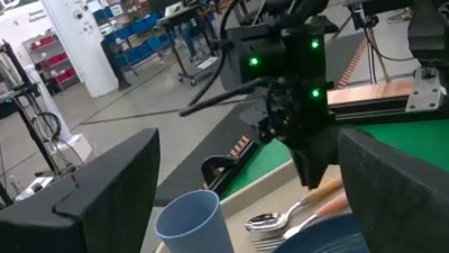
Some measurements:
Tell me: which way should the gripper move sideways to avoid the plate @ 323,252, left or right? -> left
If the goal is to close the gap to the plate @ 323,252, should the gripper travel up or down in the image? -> down
